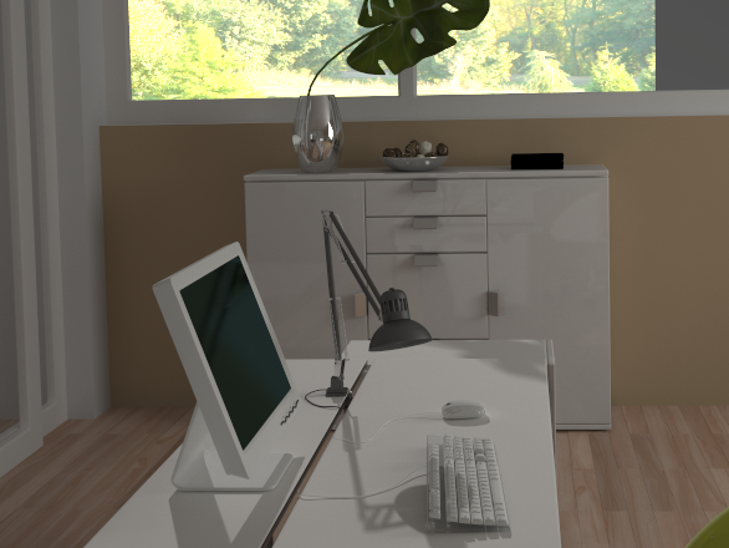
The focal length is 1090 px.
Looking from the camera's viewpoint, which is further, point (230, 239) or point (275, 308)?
point (230, 239)

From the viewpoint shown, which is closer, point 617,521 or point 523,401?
point 523,401

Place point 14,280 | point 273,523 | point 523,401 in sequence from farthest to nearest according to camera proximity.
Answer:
point 14,280 > point 523,401 > point 273,523

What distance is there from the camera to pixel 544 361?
3020mm

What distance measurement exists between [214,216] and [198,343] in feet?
10.3

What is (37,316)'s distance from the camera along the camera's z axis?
485 cm

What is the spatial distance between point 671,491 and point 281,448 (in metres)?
2.03

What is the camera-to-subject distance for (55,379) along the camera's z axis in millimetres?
4995

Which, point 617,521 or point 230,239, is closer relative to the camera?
point 617,521

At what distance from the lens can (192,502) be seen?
2.12 metres

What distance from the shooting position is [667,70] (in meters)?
4.77

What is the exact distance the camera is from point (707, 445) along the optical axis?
14.4ft

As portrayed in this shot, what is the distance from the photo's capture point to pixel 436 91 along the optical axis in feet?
16.2

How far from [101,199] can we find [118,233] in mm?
173

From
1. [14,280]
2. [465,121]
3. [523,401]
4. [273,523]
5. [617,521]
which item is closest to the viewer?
[273,523]

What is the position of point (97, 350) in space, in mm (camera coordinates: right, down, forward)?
(-1195, 335, 5129)

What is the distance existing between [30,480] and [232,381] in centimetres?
255

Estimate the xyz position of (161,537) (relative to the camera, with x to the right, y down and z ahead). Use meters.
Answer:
(-0.34, 0.44, 1.97)

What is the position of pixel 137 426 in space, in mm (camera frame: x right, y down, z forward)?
(-980, 653, 4975)

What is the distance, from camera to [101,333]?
517 centimetres

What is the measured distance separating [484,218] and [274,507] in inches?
103

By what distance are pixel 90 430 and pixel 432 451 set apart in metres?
3.04

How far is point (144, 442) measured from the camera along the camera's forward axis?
4749mm
